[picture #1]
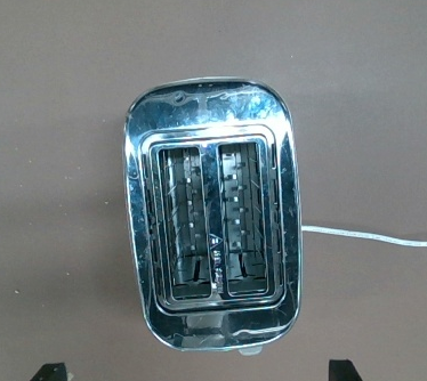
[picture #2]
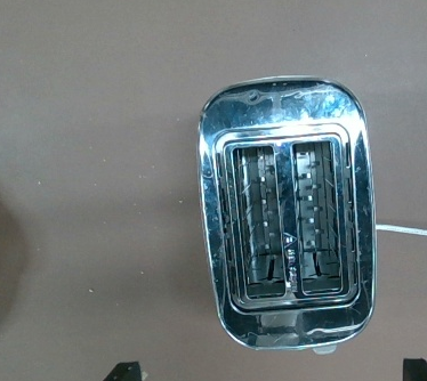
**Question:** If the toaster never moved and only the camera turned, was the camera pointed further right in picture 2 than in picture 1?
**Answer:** No.

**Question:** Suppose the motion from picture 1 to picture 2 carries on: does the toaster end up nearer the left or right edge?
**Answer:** Right.

